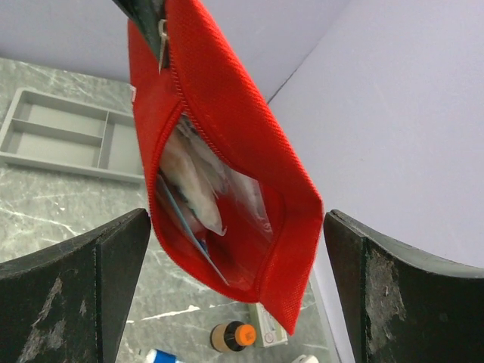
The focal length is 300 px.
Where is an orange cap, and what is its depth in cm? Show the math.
Pixel: (246, 334)
Opposite edges: (235, 335), (255, 335)
Apparent span = 255 − 235 = 20 px
Actual span ≈ 3.2 cm
Distance from the camera = focal length × actual span / apparent span = 300 × 3.2 / 20 = 48.0 cm
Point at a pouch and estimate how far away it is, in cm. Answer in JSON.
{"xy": [204, 83], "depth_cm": 11.2}
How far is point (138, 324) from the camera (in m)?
0.473
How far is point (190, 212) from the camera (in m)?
0.163
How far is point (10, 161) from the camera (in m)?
0.480
